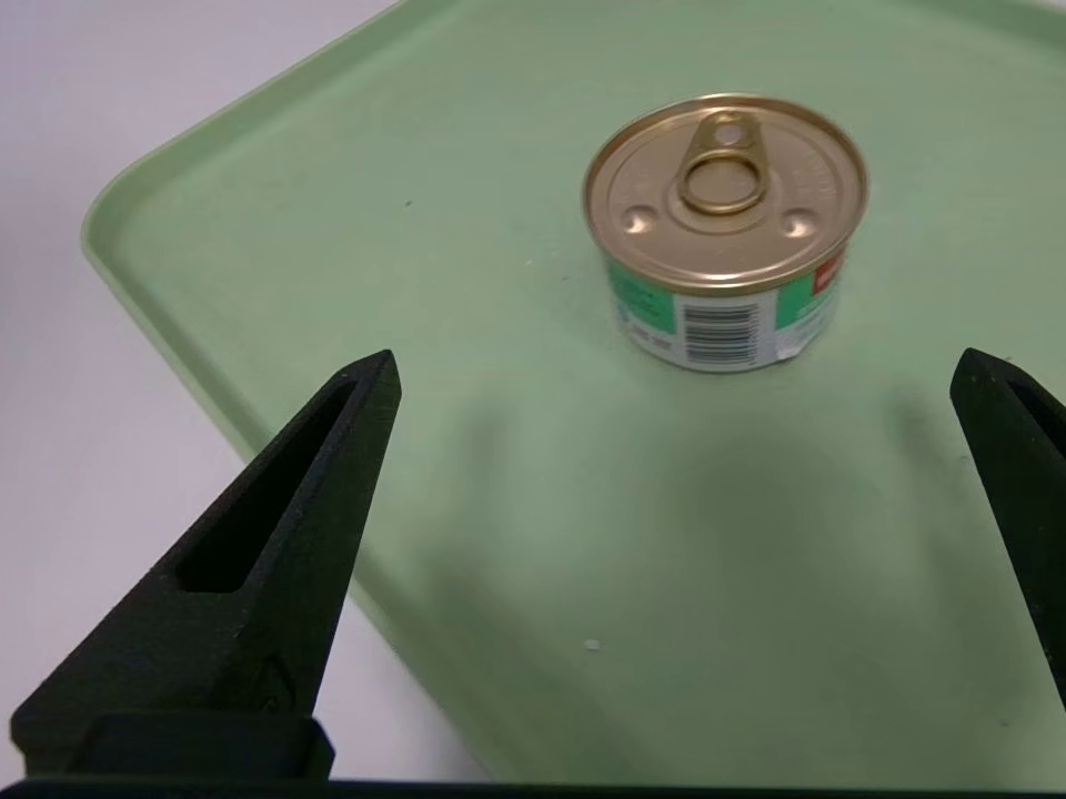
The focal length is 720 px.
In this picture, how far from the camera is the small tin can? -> 165 mm
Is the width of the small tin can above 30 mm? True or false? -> true
